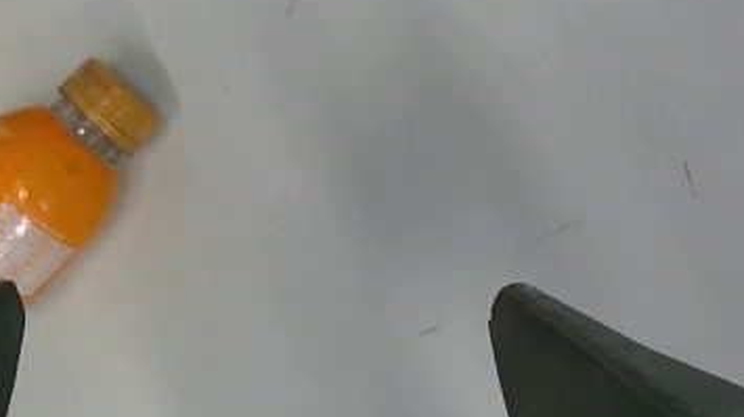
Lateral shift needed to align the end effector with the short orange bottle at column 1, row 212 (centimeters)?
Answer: left: 9.4cm
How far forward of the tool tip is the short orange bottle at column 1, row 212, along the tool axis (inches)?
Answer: around 4.2in
